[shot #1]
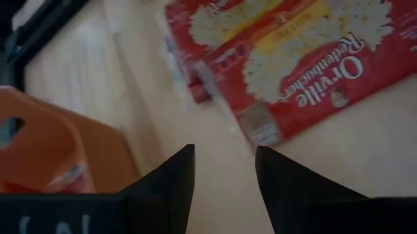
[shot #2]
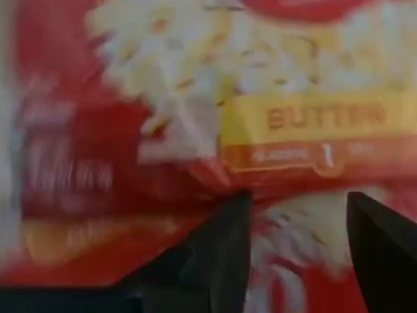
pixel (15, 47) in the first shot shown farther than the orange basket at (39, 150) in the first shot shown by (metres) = 0.191
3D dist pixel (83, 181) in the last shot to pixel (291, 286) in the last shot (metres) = 0.075
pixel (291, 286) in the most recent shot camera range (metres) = 0.119
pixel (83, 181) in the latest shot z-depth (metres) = 0.130
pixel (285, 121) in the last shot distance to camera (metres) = 0.111
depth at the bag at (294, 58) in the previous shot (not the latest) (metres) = 0.188
